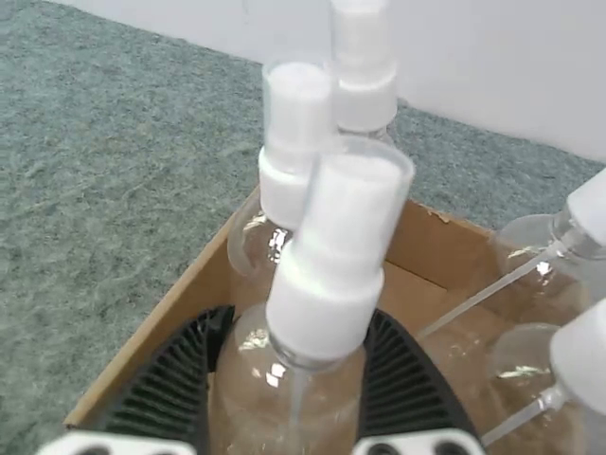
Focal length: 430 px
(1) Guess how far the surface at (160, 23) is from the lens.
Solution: 44 centimetres
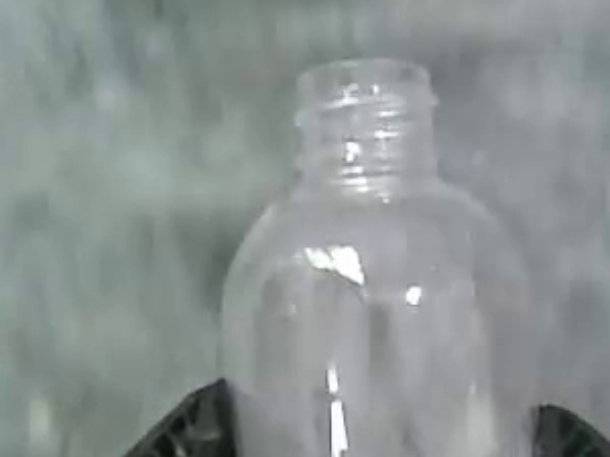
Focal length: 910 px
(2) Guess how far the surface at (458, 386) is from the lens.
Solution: 12 centimetres
